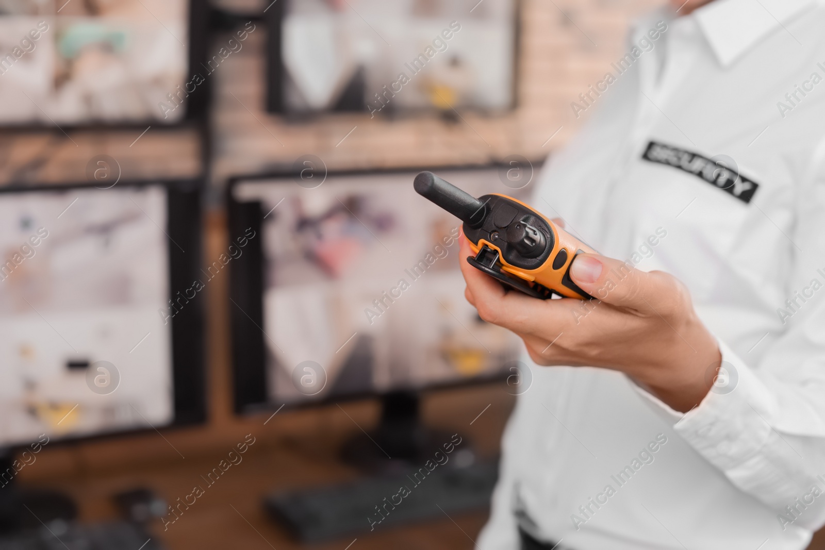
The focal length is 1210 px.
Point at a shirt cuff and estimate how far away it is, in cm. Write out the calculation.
Pixel: (725, 414)
Opposite edges: (694, 447), (760, 379)
Size in pixels = √((760 − 694)² + (447 − 379)²) = 95 px
Real size ≈ 8.2 cm
Distance from the camera = focal length × real size ÷ size in pixels = 1210 × 8.2 ÷ 95 = 104.4 cm
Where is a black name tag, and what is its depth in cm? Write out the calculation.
Pixel: (703, 170)
Opposite edges: (647, 146), (756, 191)
Size in pixels = √((756 − 647)² + (191 − 146)²) = 118 px
Real size ≈ 11.2 cm
Distance from the camera = focal length × real size ÷ size in pixels = 1210 × 11.2 ÷ 118 = 114.8 cm
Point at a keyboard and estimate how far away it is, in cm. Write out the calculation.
Pixel: (373, 493)
Opposite edges: (276, 518), (495, 483)
Size in pixels = √((495 − 276)² + (518 − 483)²) = 222 px
Real size ≈ 31.1 cm
Distance from the camera = focal length × real size ÷ size in pixels = 1210 × 31.1 ÷ 222 = 169.5 cm
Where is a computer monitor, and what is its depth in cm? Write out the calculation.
Pixel: (353, 290)
Opposite edges: (232, 265), (519, 342)
Size in pixels = √((519 − 232)² + (342 − 265)²) = 297 px
Real size ≈ 42.7 cm
Distance from the camera = focal length × real size ÷ size in pixels = 1210 × 42.7 ÷ 297 = 174.0 cm
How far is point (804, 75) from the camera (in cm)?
112.7
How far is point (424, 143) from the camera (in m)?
2.001
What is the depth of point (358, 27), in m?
1.844
